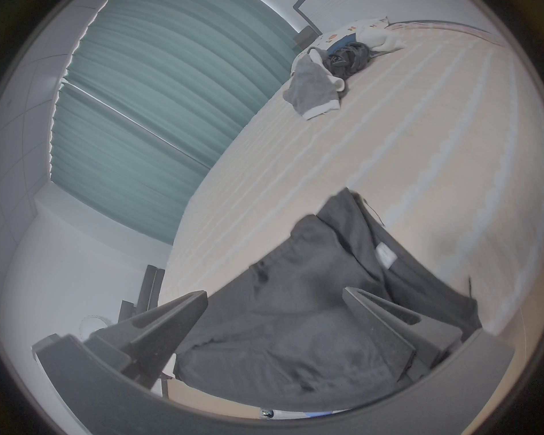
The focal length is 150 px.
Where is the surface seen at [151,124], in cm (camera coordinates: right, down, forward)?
(-124.1, -95.6, 109.9)

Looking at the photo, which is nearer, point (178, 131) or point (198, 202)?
point (198, 202)

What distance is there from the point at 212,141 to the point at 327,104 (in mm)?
1445

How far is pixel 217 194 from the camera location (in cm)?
65.6

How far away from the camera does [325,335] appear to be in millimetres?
115

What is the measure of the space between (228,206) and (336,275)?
0.412 metres

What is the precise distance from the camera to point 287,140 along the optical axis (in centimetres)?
39.2

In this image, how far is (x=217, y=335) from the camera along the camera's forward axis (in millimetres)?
226

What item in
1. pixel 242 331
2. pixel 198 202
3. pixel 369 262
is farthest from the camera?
pixel 198 202

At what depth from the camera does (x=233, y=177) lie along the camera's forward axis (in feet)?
1.960

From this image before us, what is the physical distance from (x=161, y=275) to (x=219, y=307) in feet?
7.810

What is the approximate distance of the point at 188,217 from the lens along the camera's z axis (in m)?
1.029

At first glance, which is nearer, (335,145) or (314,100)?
(335,145)

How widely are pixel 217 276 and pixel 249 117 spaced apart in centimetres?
152.9

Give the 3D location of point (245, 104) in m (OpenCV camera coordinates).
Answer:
(-0.264, -1.112, 1.241)

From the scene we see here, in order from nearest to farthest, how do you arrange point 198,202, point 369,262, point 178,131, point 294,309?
point 369,262 → point 294,309 → point 198,202 → point 178,131

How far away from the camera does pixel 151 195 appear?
1622 mm

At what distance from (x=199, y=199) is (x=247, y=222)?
0.818m

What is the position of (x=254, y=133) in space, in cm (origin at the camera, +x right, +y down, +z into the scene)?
(-8.9, -43.8, 71.1)

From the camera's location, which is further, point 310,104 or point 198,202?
point 198,202

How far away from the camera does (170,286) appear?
25.10 inches

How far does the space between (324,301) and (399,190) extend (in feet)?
0.487

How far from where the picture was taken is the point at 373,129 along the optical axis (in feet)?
0.634
